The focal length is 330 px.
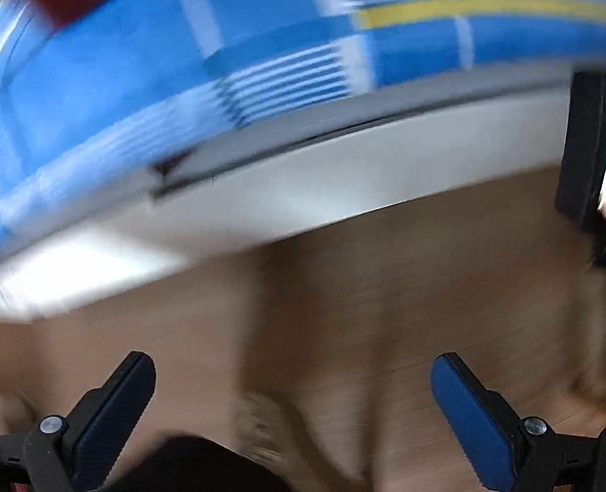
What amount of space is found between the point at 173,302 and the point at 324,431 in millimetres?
326

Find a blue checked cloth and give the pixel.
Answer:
[273,15]

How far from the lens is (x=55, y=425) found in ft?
0.189

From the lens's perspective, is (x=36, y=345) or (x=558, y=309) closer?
(x=558, y=309)

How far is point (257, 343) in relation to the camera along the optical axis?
19.13 inches

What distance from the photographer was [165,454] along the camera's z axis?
0.218 meters

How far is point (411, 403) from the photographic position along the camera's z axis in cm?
41.4

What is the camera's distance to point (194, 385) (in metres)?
0.493

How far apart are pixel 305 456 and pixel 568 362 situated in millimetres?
411

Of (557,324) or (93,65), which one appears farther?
(557,324)

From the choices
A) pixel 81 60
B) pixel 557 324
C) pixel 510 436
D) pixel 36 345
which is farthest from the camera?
pixel 36 345

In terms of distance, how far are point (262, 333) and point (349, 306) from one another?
0.137 m

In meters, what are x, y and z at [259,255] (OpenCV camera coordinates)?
(-0.068, 0.016, 0.517)

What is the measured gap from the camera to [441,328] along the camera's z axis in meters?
0.430

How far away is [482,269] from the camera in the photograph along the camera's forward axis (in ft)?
1.423

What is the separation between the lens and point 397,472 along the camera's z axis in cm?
38.9

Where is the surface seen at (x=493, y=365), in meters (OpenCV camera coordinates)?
(0.274, 0.171, 0.399)

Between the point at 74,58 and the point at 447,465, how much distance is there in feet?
1.887
